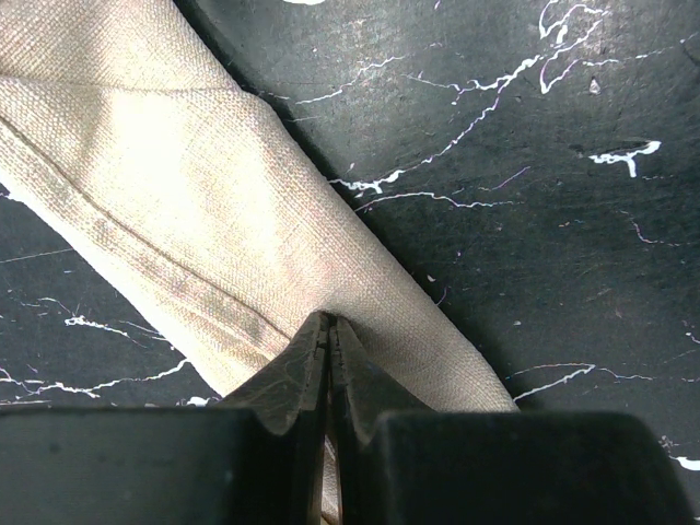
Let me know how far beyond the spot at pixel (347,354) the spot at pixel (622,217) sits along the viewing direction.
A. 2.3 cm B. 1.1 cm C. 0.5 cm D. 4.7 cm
A. 2.3 cm
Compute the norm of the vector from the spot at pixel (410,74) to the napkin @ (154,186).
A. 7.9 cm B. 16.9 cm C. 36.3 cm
A. 7.9 cm
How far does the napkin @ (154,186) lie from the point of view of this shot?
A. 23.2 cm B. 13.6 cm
B. 13.6 cm
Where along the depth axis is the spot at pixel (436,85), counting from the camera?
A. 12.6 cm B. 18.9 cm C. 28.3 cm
A. 12.6 cm
